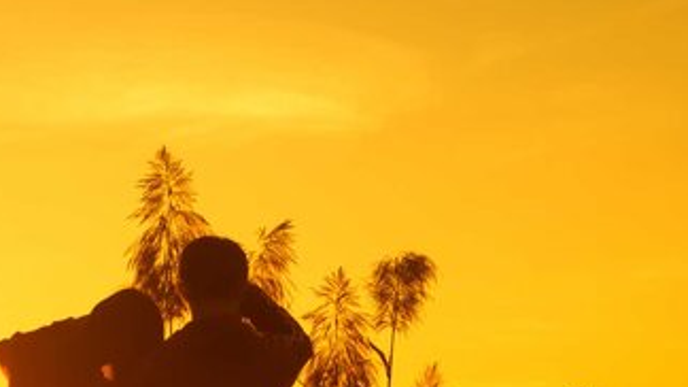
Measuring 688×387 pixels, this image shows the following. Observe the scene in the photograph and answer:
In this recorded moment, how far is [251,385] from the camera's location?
17.1ft

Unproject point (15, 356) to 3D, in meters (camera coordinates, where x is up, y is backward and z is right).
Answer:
(-0.63, -6.52, -1.27)

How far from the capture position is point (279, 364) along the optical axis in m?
5.28

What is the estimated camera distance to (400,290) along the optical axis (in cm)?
825

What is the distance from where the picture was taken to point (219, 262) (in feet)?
17.2

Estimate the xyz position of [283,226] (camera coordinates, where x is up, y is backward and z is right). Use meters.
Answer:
(-0.15, -7.81, -0.28)

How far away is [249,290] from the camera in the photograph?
18.2ft

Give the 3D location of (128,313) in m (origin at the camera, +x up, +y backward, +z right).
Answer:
(-0.44, -6.17, -0.79)

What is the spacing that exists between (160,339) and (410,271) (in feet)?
7.36

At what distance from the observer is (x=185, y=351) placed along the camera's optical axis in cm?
523

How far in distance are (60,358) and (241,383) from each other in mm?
1410

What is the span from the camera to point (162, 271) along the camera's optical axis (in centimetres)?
751

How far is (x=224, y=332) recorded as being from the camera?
521 centimetres

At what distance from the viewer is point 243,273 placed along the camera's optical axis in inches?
209
